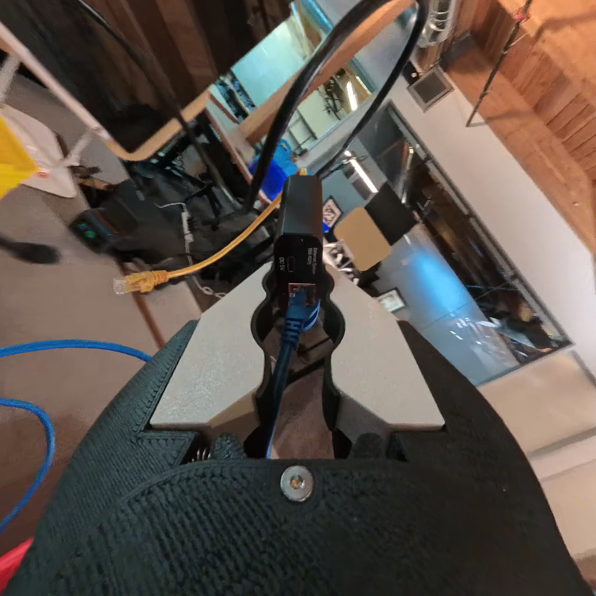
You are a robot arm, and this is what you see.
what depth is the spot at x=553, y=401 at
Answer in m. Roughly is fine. 3.29 m
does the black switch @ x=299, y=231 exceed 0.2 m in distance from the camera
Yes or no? no
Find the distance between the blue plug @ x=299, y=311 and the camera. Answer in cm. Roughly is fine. 13 cm
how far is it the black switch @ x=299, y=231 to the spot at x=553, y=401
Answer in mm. 4546 mm
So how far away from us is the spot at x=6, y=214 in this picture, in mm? 457 mm
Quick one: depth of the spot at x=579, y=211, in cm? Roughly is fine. 297 cm
